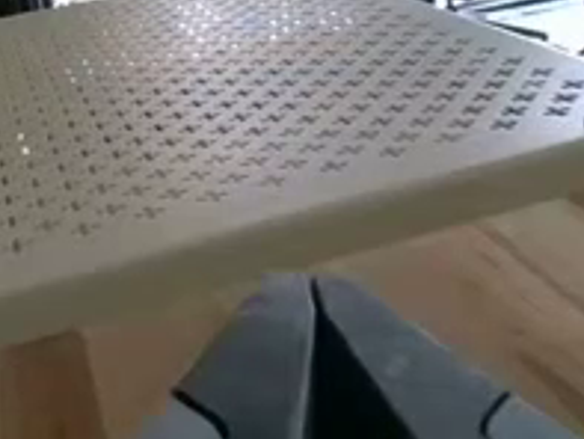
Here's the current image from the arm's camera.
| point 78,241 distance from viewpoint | 21.7 cm |
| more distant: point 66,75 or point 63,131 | point 66,75 |
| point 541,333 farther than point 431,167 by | 20.7 cm |
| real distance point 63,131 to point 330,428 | 21.7 cm |
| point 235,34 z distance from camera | 36.6 cm |
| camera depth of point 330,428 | 9.1 cm |
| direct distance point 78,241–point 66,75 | 14.5 cm |
